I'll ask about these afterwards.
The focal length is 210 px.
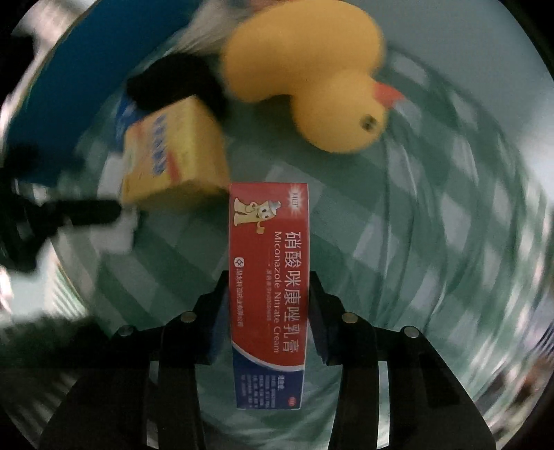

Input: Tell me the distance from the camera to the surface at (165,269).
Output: 15.3 centimetres
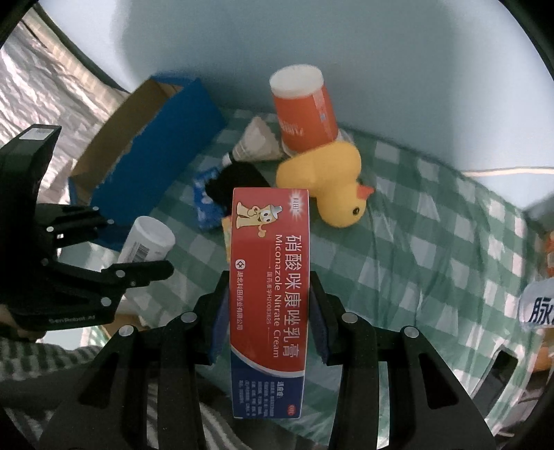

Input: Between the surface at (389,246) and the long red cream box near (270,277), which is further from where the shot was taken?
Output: the surface at (389,246)
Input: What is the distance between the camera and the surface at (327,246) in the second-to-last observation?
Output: 14.2 centimetres
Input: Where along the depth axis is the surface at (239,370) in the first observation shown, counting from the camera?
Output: 9.4 centimetres
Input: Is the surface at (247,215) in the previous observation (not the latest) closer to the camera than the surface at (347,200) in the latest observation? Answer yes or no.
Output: yes
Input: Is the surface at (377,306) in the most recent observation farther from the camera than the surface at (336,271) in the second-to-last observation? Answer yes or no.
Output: yes
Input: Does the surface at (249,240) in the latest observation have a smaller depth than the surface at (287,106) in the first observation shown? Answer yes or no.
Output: yes
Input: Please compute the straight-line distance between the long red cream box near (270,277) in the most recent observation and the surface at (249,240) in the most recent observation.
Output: 2.2 centimetres
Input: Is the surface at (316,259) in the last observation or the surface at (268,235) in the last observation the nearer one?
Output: the surface at (268,235) in the last observation
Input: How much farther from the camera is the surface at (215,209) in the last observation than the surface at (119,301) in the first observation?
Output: 13.2 centimetres
